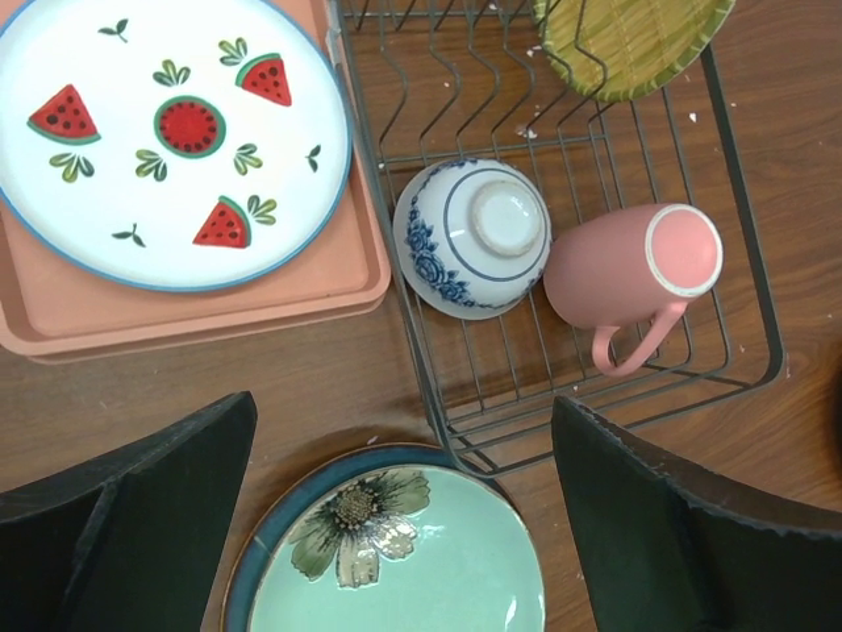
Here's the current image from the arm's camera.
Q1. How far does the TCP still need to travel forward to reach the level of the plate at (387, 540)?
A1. About 38 millimetres, forward only.

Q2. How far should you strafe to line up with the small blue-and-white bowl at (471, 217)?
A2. 36 millimetres to the right to line up with the small blue-and-white bowl at (471, 217).

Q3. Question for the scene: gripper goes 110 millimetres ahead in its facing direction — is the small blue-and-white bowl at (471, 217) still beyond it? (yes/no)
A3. yes

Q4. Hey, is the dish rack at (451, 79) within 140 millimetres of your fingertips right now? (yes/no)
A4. no

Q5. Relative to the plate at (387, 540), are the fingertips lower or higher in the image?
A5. In the image, the fingertips appear higher than the plate at (387, 540).

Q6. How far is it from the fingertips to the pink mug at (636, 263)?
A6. 216 millimetres away.

